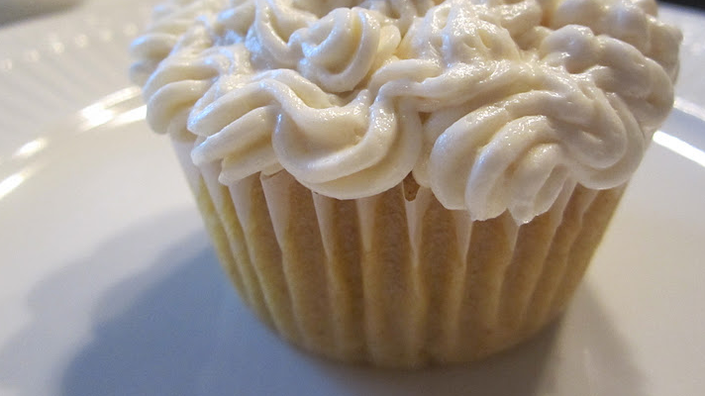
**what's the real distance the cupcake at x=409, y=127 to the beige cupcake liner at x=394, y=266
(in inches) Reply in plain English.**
The distance separating the cupcake at x=409, y=127 and the beige cupcake liner at x=394, y=266 is roughly 1.0in.

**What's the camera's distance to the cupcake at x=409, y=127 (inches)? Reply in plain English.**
The distance between the lens and the cupcake at x=409, y=127 is 5.6in.

